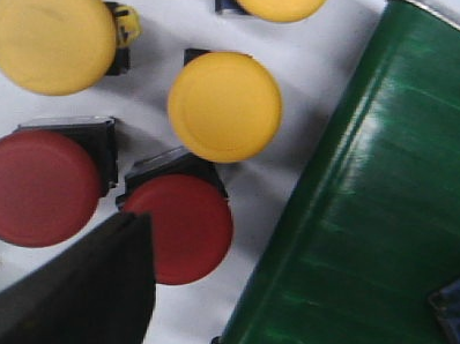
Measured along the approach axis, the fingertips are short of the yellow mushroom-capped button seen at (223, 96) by 8.8 cm.
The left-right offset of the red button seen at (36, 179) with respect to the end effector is 8.6 cm left.
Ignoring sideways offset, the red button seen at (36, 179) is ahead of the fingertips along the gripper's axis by 6.8 cm.
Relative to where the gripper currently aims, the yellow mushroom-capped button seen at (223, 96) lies 2.8 cm left and 1.1 cm up.
